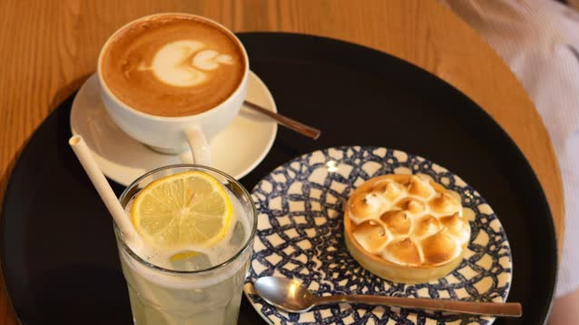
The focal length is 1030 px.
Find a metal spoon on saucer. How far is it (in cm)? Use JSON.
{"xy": [307, 299], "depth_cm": 67.3}
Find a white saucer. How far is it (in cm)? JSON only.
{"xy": [145, 159], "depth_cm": 74.9}
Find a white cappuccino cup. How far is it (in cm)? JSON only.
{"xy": [172, 75], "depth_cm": 73.2}
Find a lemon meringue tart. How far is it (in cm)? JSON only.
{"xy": [406, 228], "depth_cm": 70.0}
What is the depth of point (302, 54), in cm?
82.8
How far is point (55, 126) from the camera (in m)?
0.77
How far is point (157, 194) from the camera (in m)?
0.61
